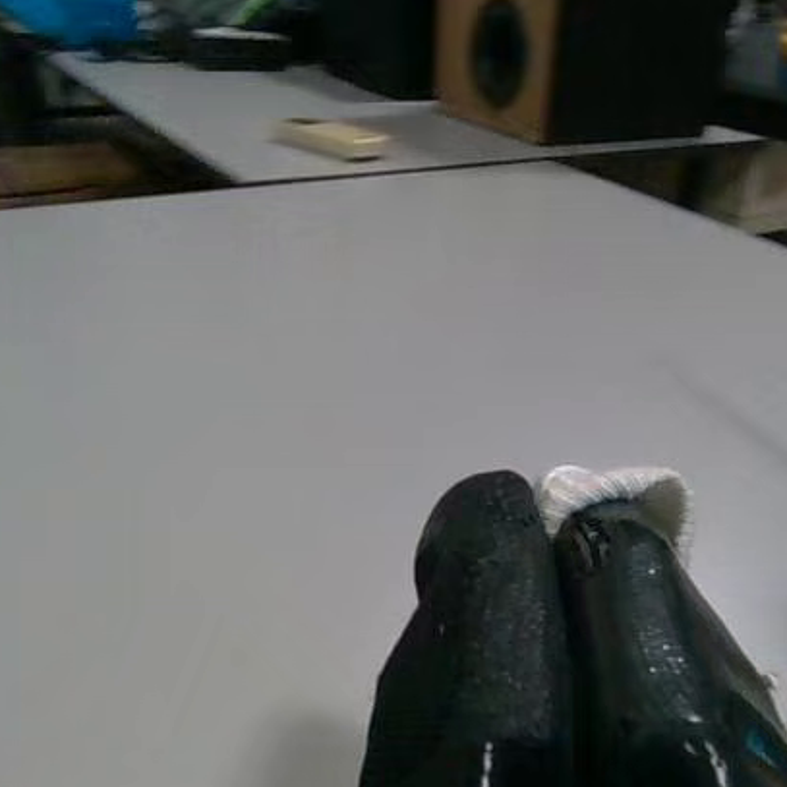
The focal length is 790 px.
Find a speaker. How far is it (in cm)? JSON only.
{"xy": [536, 66], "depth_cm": 79.6}
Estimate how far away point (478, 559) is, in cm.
7.3
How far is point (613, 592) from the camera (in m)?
0.071
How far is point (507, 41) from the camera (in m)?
0.819
